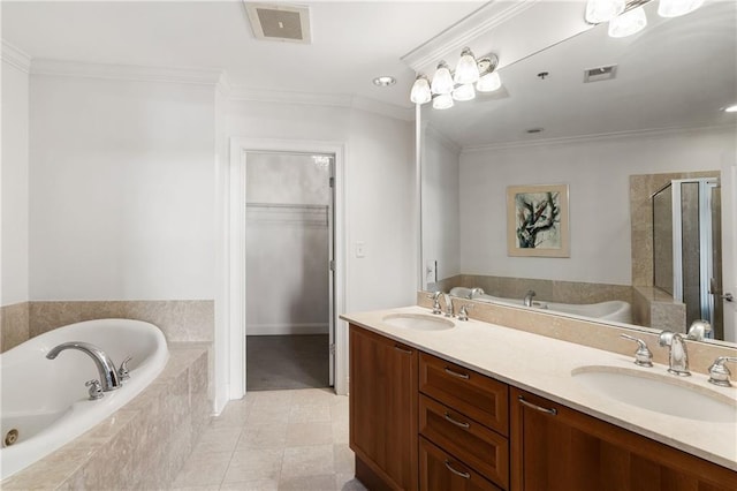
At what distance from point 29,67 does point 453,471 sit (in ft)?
11.5

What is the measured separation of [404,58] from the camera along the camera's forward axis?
2.25 m

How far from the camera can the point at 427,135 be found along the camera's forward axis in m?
2.40

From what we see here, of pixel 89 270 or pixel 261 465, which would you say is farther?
pixel 89 270

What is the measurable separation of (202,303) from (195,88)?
5.11ft

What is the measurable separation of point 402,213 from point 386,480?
6.54ft

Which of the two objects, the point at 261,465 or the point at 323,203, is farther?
the point at 323,203

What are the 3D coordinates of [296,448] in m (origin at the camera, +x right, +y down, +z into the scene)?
(-0.44, 1.23, 2.09)

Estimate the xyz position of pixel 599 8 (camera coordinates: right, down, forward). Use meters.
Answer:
(0.92, -0.94, 1.38)

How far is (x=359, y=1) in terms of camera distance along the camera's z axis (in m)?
1.74

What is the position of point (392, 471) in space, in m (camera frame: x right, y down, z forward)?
(0.11, 1.01, 1.54)

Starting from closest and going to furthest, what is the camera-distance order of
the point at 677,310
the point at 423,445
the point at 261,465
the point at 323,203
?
the point at 677,310 < the point at 423,445 < the point at 261,465 < the point at 323,203

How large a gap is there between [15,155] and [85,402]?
6.32ft

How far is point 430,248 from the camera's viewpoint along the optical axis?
92.2 inches

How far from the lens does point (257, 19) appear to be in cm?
188

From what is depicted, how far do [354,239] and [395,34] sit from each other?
1.47 meters

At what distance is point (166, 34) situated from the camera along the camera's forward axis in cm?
204

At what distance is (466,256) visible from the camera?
203 cm

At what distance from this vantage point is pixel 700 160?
3.71ft

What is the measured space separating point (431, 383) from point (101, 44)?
9.01ft

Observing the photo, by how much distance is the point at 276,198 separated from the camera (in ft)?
15.4

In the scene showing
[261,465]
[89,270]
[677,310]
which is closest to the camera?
[677,310]
